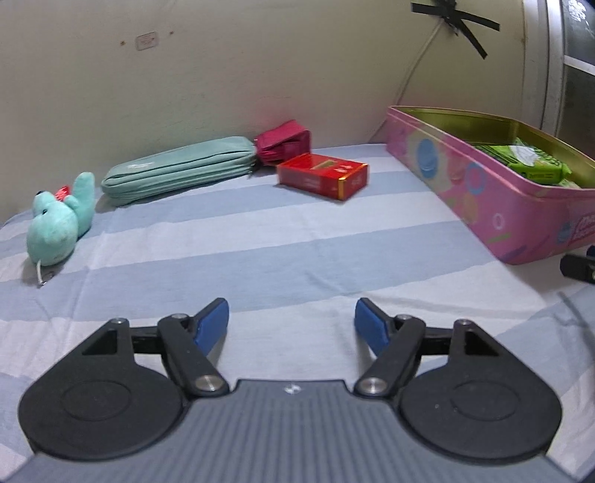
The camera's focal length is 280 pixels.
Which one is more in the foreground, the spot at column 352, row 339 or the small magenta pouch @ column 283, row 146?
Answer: The spot at column 352, row 339
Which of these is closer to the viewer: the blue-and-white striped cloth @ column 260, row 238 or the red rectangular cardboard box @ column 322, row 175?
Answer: The blue-and-white striped cloth
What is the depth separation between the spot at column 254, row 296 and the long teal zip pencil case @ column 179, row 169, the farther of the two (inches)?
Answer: 5.8 inches
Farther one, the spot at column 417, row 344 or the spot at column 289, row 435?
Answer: The spot at column 417, row 344
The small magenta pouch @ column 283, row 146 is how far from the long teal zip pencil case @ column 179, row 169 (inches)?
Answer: 5.2 inches
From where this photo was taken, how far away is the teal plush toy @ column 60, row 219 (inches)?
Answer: 7.7 inches
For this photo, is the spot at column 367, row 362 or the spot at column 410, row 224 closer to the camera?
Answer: The spot at column 367, row 362
